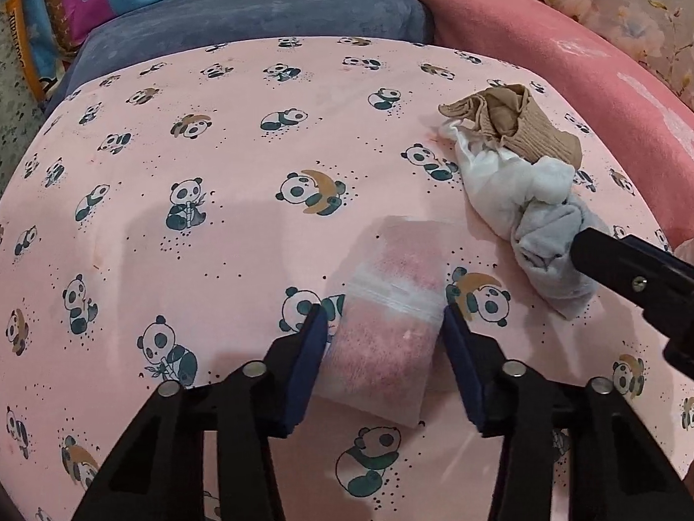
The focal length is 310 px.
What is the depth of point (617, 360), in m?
0.131
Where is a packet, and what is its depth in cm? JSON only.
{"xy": [385, 330], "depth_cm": 11.3}
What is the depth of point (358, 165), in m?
0.176
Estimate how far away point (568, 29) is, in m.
0.490
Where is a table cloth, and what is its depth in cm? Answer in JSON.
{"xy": [230, 255], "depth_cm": 13.1}
